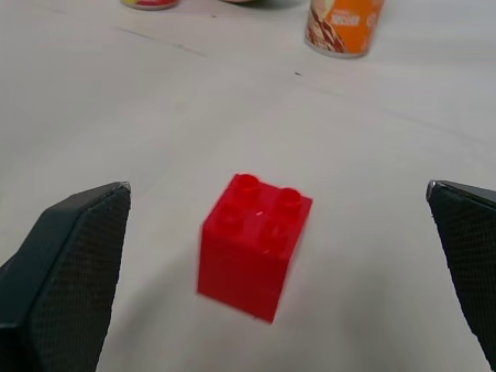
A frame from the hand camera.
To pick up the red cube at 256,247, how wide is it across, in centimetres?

3.0 cm

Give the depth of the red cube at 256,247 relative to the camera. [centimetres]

13.7 cm

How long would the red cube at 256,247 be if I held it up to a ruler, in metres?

0.046 m

